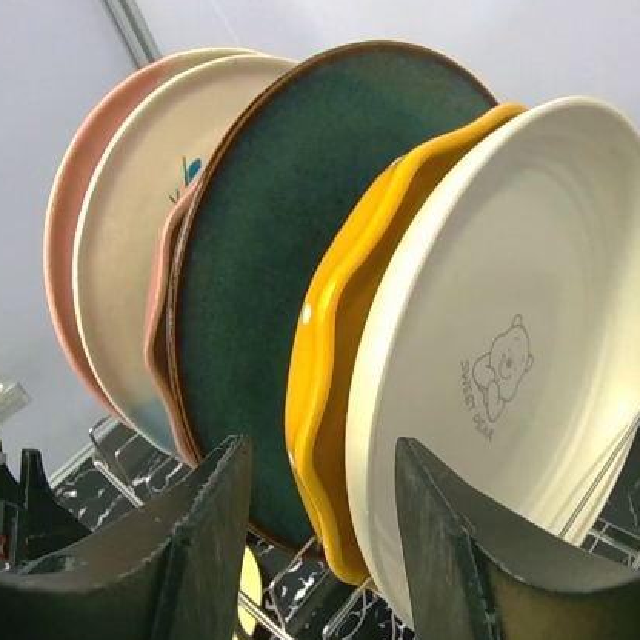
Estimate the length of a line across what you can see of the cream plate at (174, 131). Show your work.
Actual size ≈ 15.1 cm
Opposite edges: (104, 393), (211, 62)
Size in pixels = sqrt((211 - 104)^2 + (393 - 62)^2) = 348 px
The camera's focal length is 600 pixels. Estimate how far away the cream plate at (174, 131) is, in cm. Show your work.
Distance = focal length * actual size / size in pixels = 600 * 15.1 / 348 = 26.0 cm
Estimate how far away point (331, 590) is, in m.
0.633
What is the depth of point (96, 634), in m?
0.053
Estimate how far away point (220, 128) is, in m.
0.274
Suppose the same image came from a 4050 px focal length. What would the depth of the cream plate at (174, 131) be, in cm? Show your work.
Distance = focal length * actual size / size in pixels = 4050 * 15.1 / 348 = 175.7 cm
